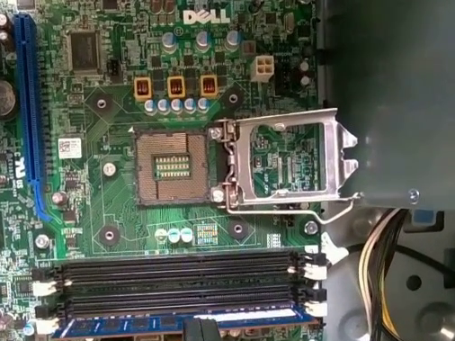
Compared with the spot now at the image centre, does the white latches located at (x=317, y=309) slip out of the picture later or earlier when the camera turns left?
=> earlier
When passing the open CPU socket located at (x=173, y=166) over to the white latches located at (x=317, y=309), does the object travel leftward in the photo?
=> no
